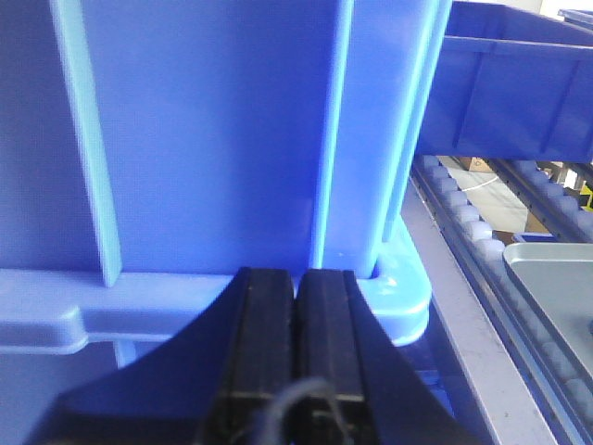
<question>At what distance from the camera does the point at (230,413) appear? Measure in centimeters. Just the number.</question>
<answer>7.0</answer>
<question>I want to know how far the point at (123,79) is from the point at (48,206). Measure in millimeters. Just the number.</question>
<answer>57</answer>
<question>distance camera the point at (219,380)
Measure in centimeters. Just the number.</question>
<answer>6.7</answer>
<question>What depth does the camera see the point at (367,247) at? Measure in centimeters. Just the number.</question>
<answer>18.8</answer>
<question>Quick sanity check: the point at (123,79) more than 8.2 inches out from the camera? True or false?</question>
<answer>false</answer>
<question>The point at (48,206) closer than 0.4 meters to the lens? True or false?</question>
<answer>true</answer>
